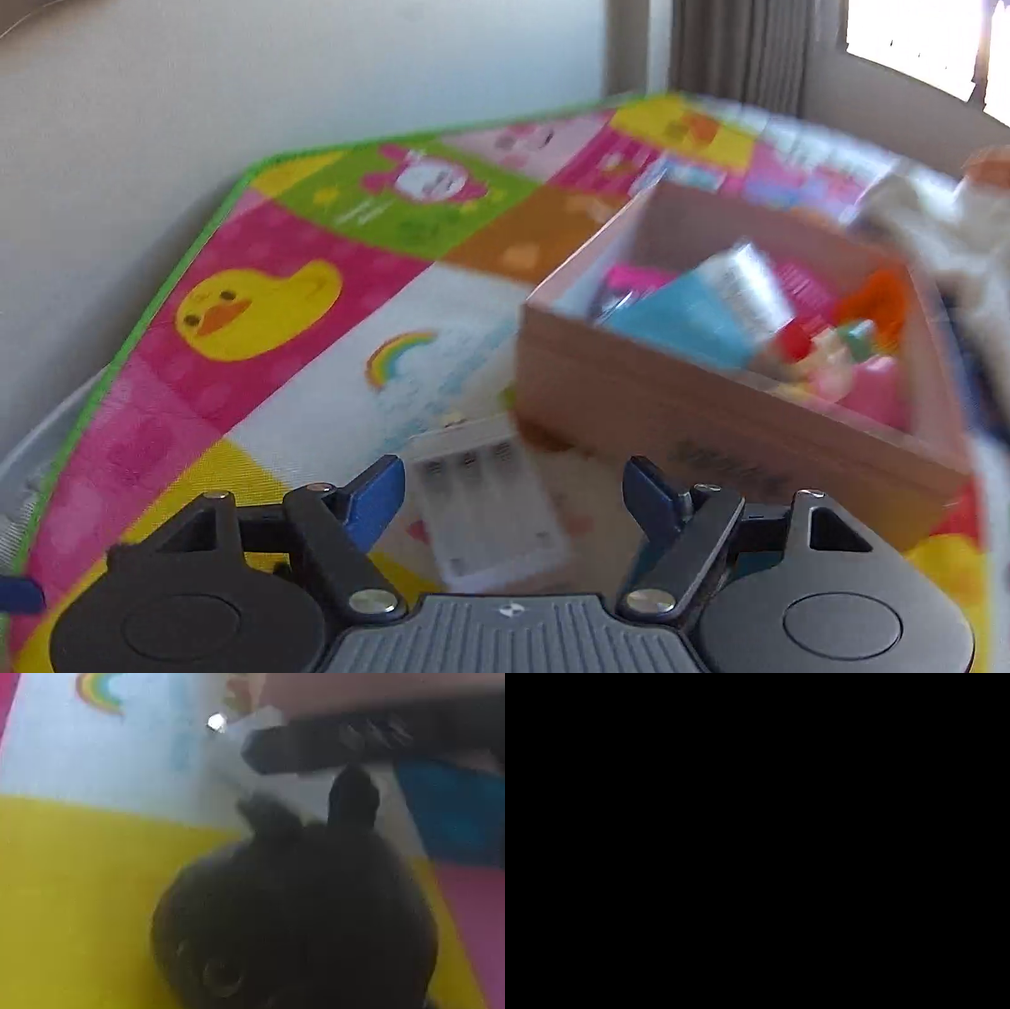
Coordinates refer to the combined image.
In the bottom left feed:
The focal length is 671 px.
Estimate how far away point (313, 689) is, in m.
0.33
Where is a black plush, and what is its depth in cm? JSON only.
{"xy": [293, 947], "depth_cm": 17.1}
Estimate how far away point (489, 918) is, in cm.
28.1
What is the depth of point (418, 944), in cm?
18.0
